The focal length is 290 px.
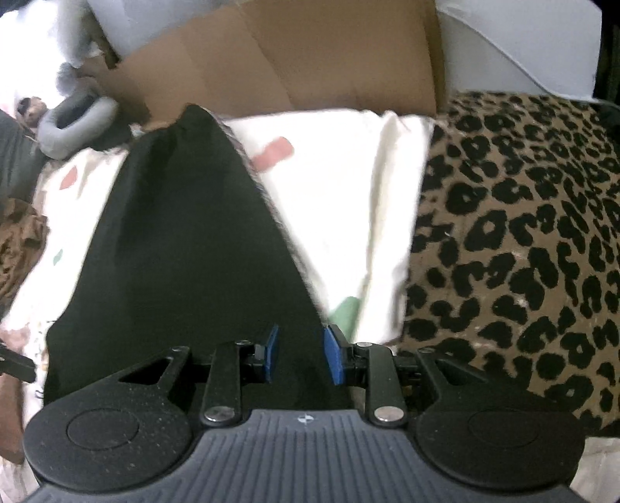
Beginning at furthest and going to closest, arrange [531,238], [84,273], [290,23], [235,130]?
[235,130]
[84,273]
[290,23]
[531,238]

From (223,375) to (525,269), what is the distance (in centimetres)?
14.7

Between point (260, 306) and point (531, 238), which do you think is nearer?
point (531, 238)

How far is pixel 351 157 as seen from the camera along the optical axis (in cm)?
28.1

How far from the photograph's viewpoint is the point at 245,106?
457 millimetres

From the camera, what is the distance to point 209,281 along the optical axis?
9.57 inches

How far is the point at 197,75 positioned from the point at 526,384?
631 mm

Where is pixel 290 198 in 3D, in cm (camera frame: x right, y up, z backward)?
(-1.6, 6.4, -28.5)

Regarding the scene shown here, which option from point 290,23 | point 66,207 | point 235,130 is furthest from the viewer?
point 66,207

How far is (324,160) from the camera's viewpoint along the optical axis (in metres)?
0.298

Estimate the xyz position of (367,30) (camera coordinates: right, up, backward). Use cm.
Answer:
(6.6, 25.1, -23.1)

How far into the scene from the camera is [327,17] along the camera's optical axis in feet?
0.766

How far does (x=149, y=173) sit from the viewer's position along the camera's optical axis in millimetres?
373

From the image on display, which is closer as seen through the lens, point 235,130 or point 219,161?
point 219,161

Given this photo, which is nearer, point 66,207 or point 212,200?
point 212,200

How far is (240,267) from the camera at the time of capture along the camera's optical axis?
23.9cm

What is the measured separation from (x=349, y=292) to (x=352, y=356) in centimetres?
10.8

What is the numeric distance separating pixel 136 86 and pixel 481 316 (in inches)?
32.74

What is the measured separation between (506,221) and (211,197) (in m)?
0.276

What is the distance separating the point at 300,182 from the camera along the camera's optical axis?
294mm

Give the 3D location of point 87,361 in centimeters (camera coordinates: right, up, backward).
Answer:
(-23.8, -10.8, -23.2)

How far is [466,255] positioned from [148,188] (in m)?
0.394

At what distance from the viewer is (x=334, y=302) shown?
0.665 ft
